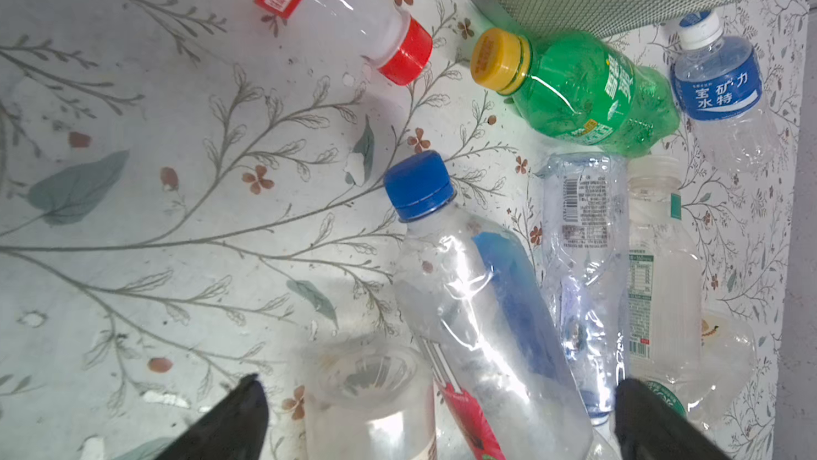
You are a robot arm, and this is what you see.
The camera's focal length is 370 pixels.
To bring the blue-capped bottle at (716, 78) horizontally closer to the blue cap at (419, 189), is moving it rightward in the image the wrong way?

yes

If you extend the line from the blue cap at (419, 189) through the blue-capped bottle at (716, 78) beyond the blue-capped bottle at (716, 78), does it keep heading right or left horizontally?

right

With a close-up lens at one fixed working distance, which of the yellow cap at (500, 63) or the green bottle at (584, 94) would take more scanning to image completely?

the green bottle

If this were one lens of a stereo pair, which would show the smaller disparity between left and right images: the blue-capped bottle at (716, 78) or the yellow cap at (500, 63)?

the blue-capped bottle

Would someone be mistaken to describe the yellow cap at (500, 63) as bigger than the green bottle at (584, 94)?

yes

